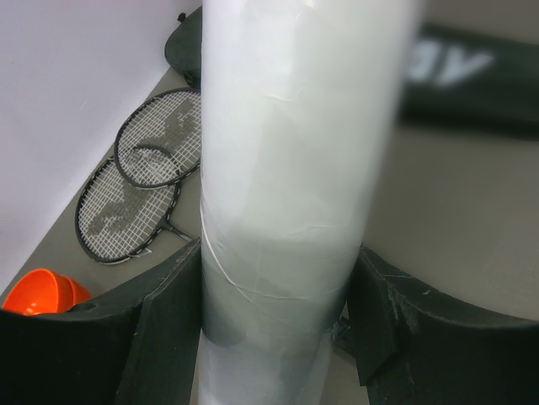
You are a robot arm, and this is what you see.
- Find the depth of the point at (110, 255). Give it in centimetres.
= 48.1
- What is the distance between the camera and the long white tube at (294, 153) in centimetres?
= 8.2
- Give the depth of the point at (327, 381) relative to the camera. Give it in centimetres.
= 28.7
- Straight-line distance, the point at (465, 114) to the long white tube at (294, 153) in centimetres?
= 31.3
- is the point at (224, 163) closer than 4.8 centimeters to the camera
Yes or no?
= no
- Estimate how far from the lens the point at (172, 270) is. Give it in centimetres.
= 10.2
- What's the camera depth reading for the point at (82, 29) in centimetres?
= 57.1
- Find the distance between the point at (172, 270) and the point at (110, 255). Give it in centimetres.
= 43.6
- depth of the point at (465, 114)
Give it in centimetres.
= 32.3
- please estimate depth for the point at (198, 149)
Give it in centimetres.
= 49.6
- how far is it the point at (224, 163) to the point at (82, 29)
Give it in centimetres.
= 64.8
